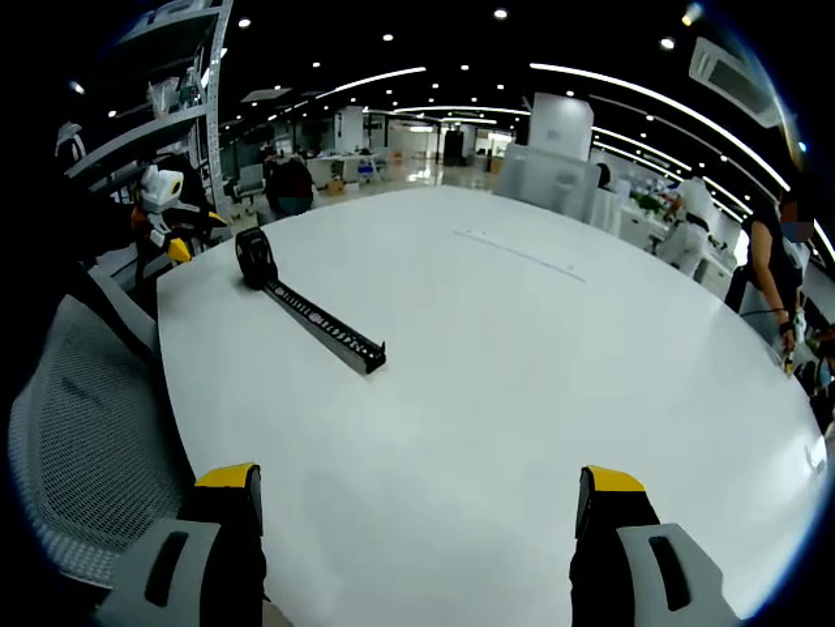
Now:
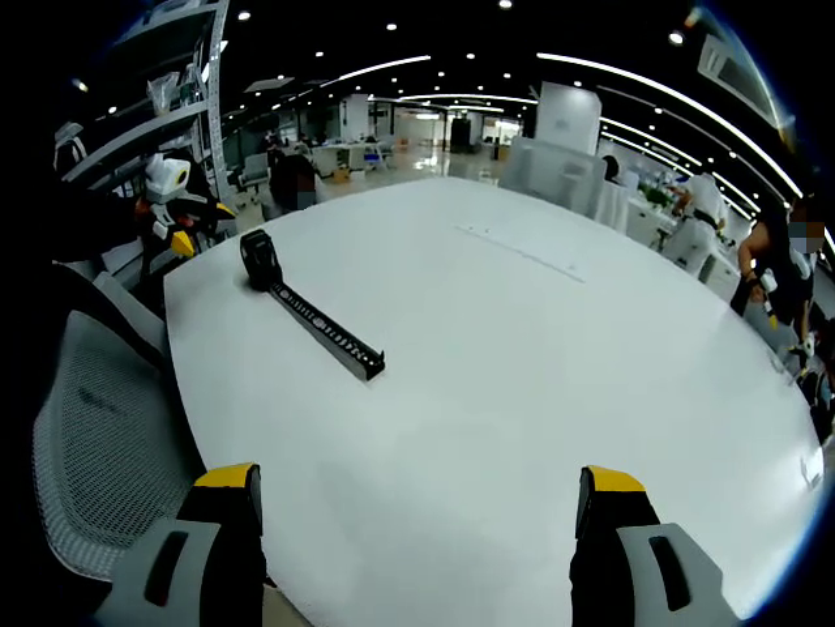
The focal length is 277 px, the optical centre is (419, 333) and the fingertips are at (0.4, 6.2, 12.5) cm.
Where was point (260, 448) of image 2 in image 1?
[251, 446]
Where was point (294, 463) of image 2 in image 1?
[287, 461]
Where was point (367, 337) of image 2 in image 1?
[366, 332]
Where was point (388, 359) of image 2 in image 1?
[388, 351]
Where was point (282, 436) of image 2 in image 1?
[275, 433]
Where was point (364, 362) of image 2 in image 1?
[364, 355]
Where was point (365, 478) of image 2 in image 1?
[366, 477]
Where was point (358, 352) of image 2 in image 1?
[357, 345]
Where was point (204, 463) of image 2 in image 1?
[188, 458]
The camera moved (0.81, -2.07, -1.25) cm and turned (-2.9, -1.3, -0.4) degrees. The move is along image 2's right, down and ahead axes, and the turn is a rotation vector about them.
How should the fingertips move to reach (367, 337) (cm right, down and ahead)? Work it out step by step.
In image 1: (366, 332)
Lens distortion: small
With the camera's turn undone = (366, 332) rotated by (2.9, 1.3, 0.4) degrees = (372, 318)
Parallax in y = 318 - 337 = -19 px
Pixels from centre = 318 - 333 = -15 px
Depth = (focal length * move down - pixels from centre * move ahead) / parallax = (277 * (-2.07) - (-15) * (-1.25)) / (-19) = (-573.39 - 18.75) / (-19) = -592.14 / (-19) = 31.2 cm
Right of the camera ≈ -6.0 cm
Down from the camera ≈ 0.4 cm
From the fingertips = (right, down, depth) - fingertips = (-6.0, 0.4, 31.2) - (0.4, 6.2, 12.5) = (-6.4, -5.8, 18.7) cm
Between the fingers? no
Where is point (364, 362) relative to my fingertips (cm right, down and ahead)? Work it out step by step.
In image 1: (364, 355)
Lens distortion: small
With the camera's turn undone = (364, 355) rotated by (2.9, 1.3, 0.4) degrees = (371, 341)
Parallax in y = 341 - 362 = -21 px
Pixels from centre = 341 - 333 = 8 px
Depth = (focal length * move down - pixels from centre * move ahead) / parallax = (277 * (-2.07) - 8 * (-1.25)) / (-21) = (-573.39 - (-10)) / (-21) = -563.39 / (-21) = 26.8 cm
Right of the camera = (x - centre x) * depth / focal length = (364 - 419) * 26.8 / 277 = -5.3 cm
Down from the camera = (y - centre y) * depth / focal length = (362 - 333) * 26.8 / 277 = 2.8 cm
From the fingertips = (right, down, depth) - fingertips = (-5.3, 2.8, 26.8) - (0.4, 6.2, 12.5) = (-5.7, -3.4, 14.3) cm
Between the fingers? no
